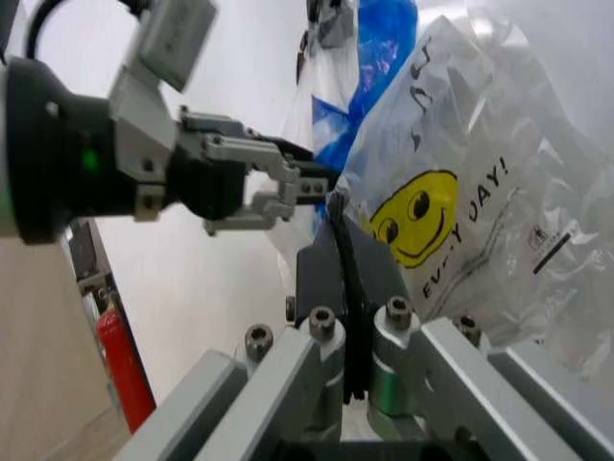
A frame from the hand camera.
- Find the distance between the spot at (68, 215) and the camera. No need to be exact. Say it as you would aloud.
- Sixteen centimetres
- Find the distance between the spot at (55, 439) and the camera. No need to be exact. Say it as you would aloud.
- One hundred eighty-two centimetres
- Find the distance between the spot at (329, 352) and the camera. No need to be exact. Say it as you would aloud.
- Eight centimetres
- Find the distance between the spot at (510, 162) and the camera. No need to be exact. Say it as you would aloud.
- Twenty-seven centimetres
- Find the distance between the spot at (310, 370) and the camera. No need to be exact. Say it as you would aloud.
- Eight centimetres
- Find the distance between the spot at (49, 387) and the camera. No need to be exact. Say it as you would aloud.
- One hundred eighty-two centimetres
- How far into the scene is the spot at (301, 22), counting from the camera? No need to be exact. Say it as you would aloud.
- Forty-two centimetres
